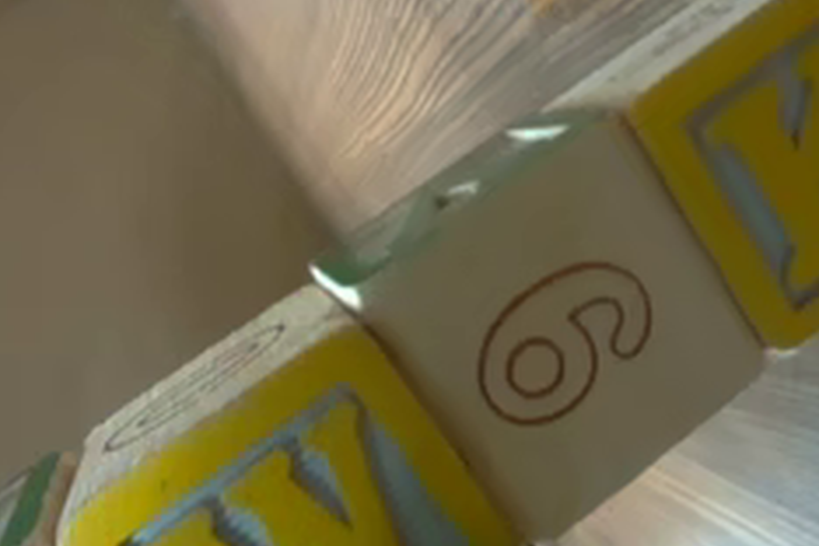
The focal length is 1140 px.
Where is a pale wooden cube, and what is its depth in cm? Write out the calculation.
Pixel: (533, 285)
Opposite edges: (433, 403), (679, 218)
Apparent span = sqrt((679 - 433)**2 + (403 - 218)**2) = 308 px
Actual span ~ 2.7 cm
Depth = focal length * actual span / apparent span = 1140 * 2.7 / 308 = 10.0 cm
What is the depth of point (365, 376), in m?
0.09
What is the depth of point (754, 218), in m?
0.10
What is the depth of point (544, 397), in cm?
10.0
